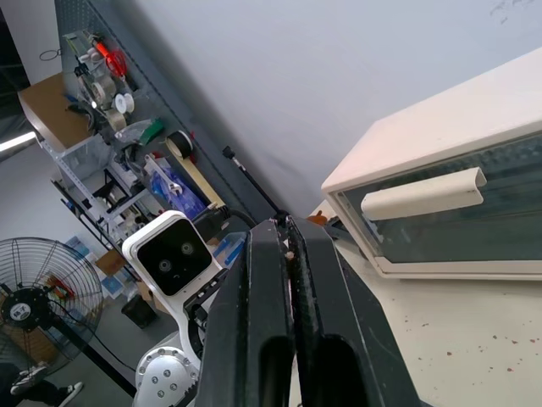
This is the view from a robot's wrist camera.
**need distance the spot at <461, 364> to the spot at <421, 309>
(in centimetres) Tell me briefly.**
roughly 10 cm

**depth of the spot at <370, 331>
(in centimetres) Tell me briefly.**
Around 6 cm.

**Could you estimate how much farther the spot at <163, 370> is from the camera than the spot at <276, 254> in centimetres? Answer in a sentence.**
It's 20 cm farther away.

**How far back from the lens is the spot at <311, 290> in centimetres? Tell me briefly.**
Estimated at 7 cm.

